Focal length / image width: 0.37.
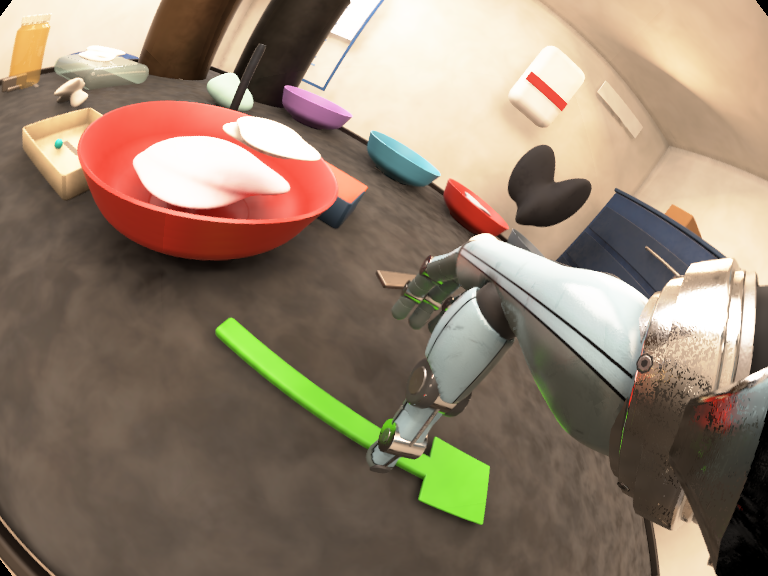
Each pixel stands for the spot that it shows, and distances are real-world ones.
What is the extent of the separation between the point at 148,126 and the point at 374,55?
2.234 m

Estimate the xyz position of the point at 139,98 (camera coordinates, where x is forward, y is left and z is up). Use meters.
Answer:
(0.379, 0.576, 0.446)

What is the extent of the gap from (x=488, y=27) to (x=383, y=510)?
8.748 feet

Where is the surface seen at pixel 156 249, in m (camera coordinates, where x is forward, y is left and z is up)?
(0.173, 0.180, 0.030)

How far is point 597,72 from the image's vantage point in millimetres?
1389

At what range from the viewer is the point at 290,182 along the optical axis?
1.183ft

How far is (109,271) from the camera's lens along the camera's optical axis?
0.543ft

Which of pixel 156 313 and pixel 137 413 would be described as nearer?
pixel 137 413

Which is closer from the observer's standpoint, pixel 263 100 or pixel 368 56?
pixel 263 100

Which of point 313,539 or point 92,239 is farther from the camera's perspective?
point 92,239

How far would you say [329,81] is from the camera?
1.833 m

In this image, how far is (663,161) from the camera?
1.537m

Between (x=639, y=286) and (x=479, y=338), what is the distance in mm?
1657

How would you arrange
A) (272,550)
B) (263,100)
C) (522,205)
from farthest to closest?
(522,205), (263,100), (272,550)

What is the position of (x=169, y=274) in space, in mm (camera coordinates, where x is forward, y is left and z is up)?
(207, 196, 12)

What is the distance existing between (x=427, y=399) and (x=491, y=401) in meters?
0.274

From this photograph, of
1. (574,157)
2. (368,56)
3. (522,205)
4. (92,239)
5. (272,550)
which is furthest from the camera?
(574,157)

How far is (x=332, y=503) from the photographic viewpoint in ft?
0.516

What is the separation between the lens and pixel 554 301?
6.6cm

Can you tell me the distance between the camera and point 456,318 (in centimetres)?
10.7

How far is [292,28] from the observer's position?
1.944 ft

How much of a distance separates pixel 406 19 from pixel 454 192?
6.411ft

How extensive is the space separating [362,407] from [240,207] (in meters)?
0.278
